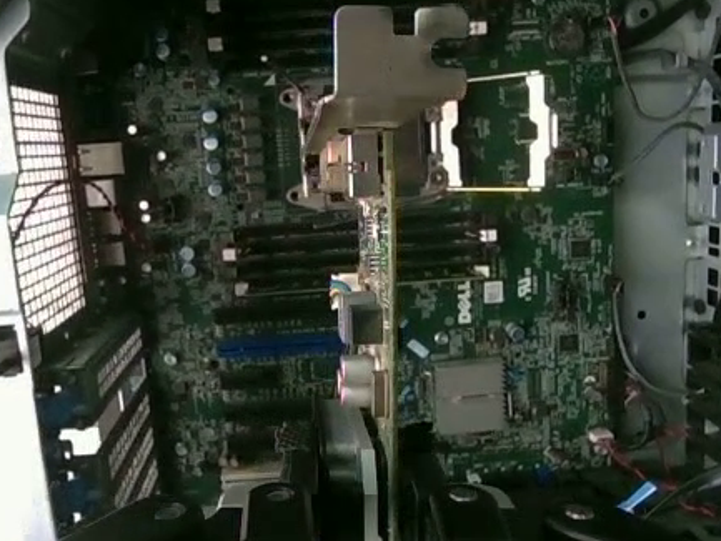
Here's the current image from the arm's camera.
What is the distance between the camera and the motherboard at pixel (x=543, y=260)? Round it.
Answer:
The motherboard at pixel (x=543, y=260) sits about 40 cm away.
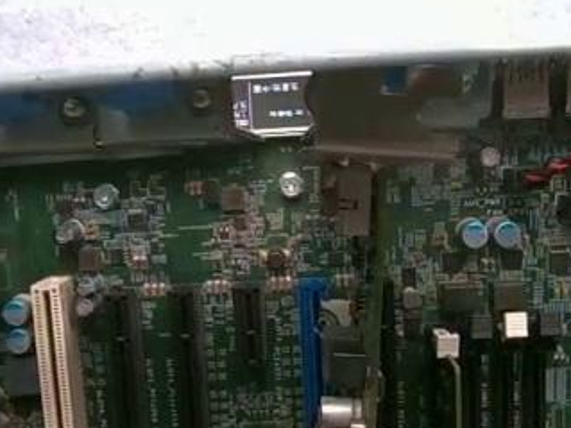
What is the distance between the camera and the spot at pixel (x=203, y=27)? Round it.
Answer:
The spot at pixel (x=203, y=27) sits about 7 cm away.
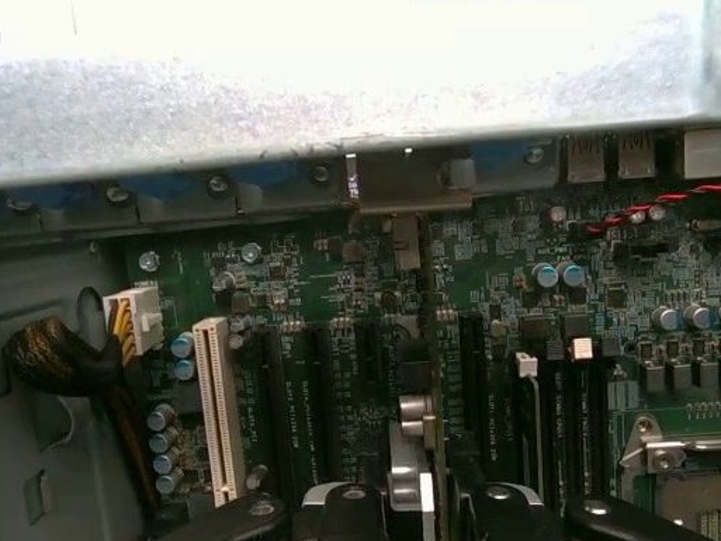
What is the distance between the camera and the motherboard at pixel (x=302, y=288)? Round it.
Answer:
The motherboard at pixel (x=302, y=288) sits about 22 cm away.
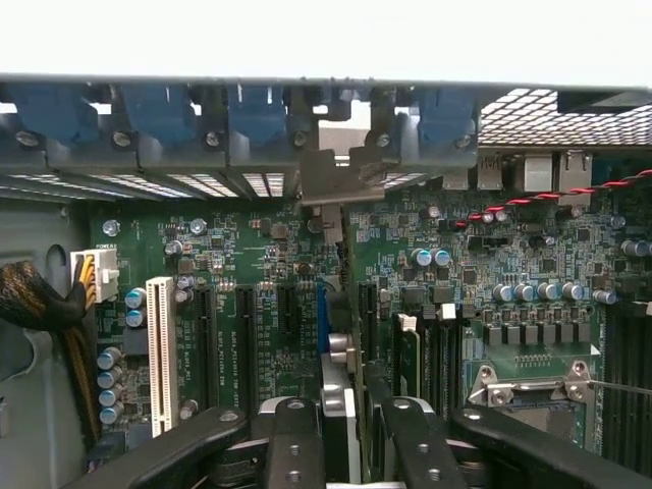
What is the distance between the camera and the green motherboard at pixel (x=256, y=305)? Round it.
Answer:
The green motherboard at pixel (x=256, y=305) sits about 20 cm away.
